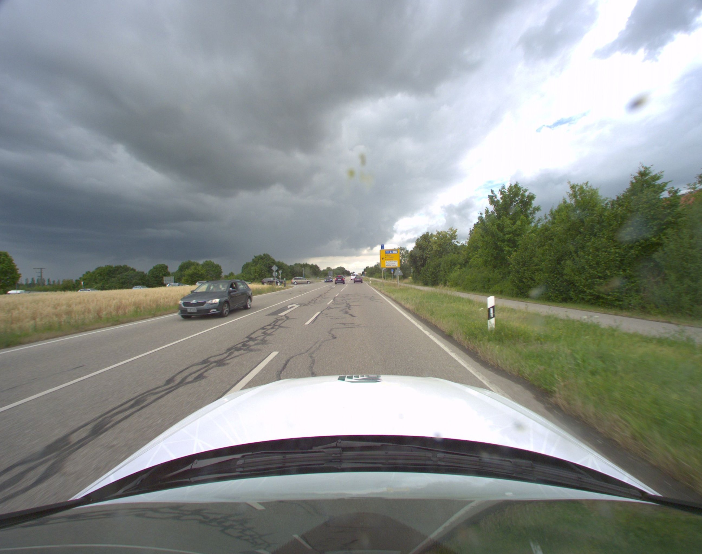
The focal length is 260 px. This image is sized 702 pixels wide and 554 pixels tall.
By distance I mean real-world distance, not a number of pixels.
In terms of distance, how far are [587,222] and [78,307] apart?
21.2 meters

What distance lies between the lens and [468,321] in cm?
652

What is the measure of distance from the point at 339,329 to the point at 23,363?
631 cm

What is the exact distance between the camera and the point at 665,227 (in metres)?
9.37

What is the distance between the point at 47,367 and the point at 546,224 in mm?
23551

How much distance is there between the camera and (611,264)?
1021 cm

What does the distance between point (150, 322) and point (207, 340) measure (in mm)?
5145

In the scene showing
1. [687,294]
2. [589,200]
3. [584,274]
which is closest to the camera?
[687,294]

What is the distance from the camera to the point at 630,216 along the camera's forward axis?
10911mm

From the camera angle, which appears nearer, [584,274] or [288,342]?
[288,342]

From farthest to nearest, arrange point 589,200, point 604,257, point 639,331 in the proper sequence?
point 589,200, point 604,257, point 639,331

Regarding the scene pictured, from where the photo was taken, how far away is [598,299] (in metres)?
10.9

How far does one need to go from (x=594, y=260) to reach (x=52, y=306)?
20.9 meters

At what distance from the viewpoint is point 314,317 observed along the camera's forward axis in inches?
376

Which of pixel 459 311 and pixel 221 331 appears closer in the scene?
pixel 221 331

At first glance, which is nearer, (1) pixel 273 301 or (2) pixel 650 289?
(2) pixel 650 289

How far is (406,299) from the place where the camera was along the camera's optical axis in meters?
13.4

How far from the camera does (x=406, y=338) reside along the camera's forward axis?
6.18 m

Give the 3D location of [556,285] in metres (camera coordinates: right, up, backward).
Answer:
(9.84, -0.50, -12.88)

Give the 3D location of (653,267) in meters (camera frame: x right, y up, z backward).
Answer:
(10.93, 0.29, -9.64)

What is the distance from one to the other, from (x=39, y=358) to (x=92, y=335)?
240cm

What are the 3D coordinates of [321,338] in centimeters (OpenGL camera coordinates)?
(-86, -152, -646)

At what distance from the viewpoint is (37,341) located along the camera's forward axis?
693cm
